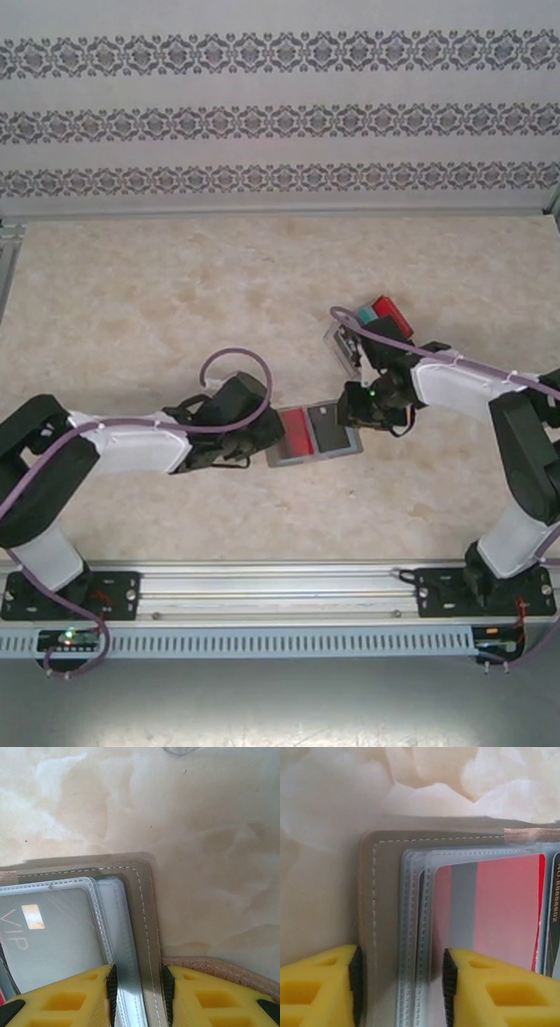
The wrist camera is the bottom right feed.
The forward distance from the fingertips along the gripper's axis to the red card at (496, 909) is 25 mm.
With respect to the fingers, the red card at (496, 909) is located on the right.
